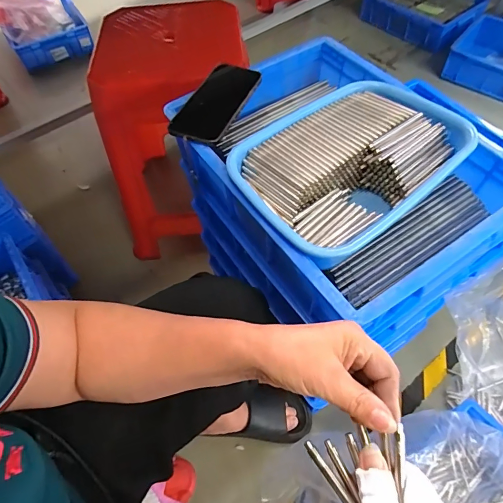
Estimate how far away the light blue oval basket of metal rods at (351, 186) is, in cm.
48.3
